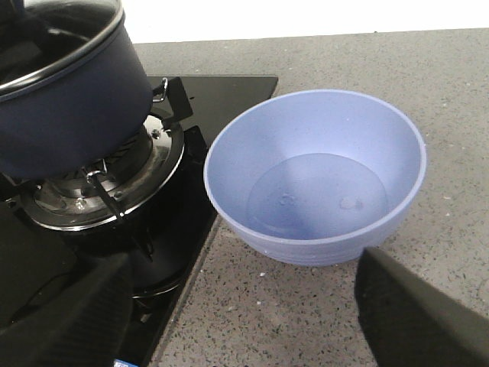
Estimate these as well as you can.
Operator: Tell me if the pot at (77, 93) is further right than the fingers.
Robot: no
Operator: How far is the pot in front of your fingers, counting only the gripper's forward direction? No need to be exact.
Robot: 18 cm
